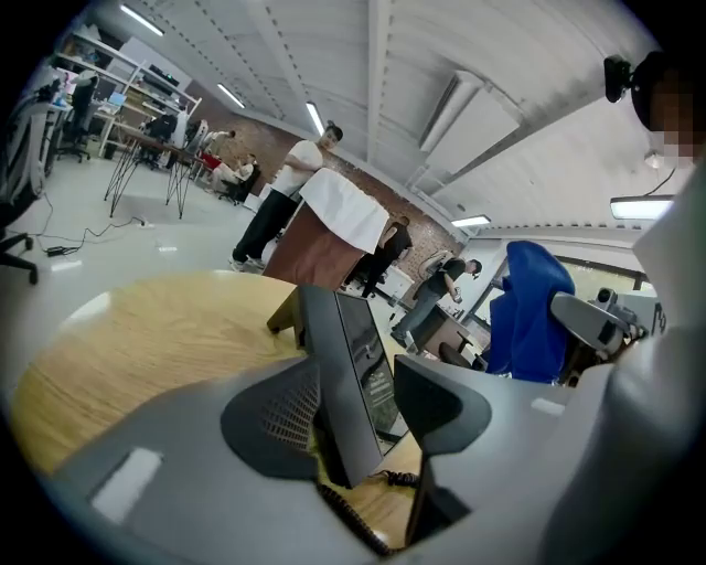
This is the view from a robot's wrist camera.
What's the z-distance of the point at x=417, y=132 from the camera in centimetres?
213 cm
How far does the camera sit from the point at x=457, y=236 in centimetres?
408 cm
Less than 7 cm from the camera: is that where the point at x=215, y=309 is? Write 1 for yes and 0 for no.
0
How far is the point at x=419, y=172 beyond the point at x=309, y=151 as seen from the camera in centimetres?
159 cm
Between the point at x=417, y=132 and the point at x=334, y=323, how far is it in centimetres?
328 cm
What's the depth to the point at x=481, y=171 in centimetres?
202 cm
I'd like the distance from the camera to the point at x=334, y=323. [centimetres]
17 cm
